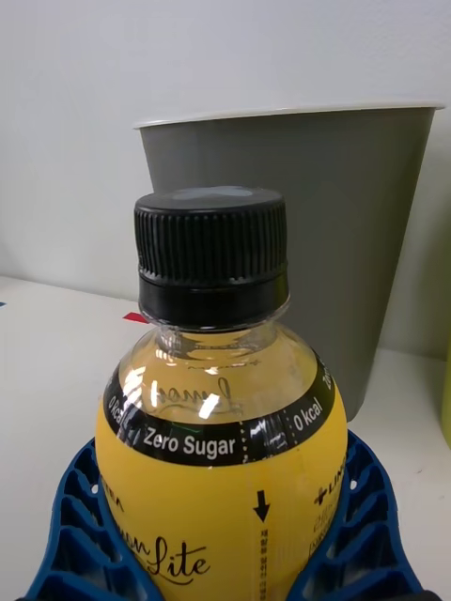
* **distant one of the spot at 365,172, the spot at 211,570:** the spot at 365,172
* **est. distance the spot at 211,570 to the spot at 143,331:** 15.1 inches
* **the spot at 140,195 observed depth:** 17.9 inches
